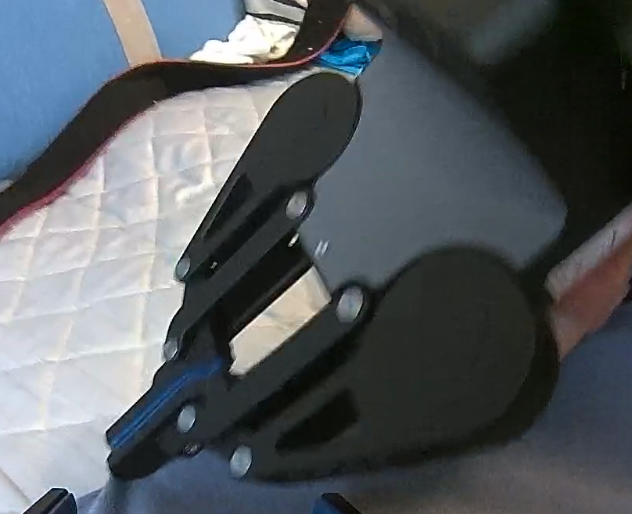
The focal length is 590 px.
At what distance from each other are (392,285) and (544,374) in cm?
4.1

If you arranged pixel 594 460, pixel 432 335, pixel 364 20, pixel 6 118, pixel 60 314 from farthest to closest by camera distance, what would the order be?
pixel 364 20 → pixel 6 118 → pixel 60 314 → pixel 594 460 → pixel 432 335

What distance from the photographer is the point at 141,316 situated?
302mm

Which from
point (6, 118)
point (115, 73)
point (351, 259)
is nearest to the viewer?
point (351, 259)

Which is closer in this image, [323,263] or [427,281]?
[427,281]

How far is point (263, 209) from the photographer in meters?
0.176

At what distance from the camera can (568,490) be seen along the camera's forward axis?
161 mm

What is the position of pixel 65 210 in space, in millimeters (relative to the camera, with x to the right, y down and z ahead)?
(-184, -39, 407)

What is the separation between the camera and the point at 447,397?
11.1cm

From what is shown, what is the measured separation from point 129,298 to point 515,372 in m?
0.256

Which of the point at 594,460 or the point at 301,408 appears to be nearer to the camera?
the point at 301,408

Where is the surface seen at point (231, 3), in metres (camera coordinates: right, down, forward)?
(-0.084, -0.300, 0.636)

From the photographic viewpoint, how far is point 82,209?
40.7 cm

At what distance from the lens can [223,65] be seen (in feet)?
1.850

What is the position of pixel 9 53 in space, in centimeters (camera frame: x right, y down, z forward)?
(-25.0, -18.9, 43.5)

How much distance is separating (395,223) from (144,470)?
4.37 inches

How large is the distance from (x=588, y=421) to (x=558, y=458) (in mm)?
20

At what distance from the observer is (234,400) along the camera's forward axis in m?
0.146

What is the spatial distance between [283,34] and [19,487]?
563 mm

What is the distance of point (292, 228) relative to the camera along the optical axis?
0.163 meters

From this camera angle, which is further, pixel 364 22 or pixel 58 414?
pixel 364 22

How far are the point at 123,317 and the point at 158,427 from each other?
0.151 metres

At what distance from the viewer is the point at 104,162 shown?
0.448 meters
